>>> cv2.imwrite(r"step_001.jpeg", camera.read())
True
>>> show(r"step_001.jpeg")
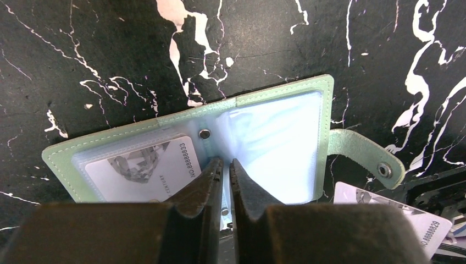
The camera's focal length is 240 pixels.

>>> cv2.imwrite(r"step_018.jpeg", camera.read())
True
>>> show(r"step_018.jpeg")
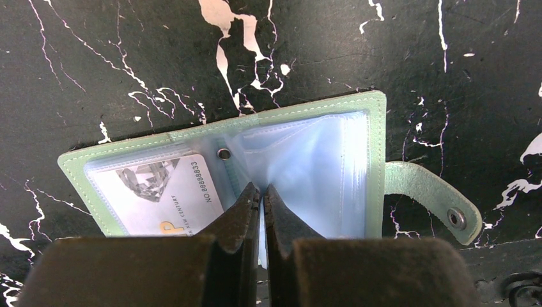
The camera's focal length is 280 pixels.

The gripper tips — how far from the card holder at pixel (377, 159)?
6.2 cm
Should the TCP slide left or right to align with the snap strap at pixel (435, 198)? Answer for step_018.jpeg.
right
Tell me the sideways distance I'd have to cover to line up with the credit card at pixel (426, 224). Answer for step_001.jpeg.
right by 10.4 cm
